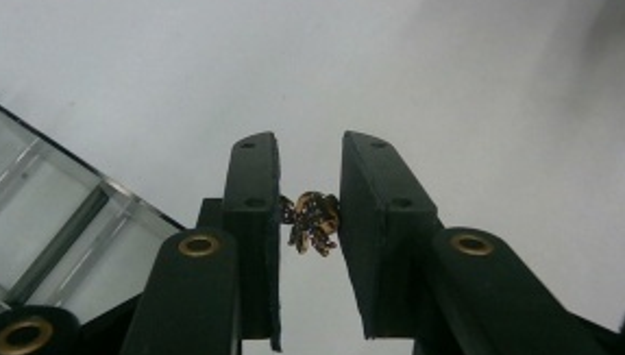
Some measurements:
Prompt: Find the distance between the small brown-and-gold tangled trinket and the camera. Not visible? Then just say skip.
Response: About 11.9 cm

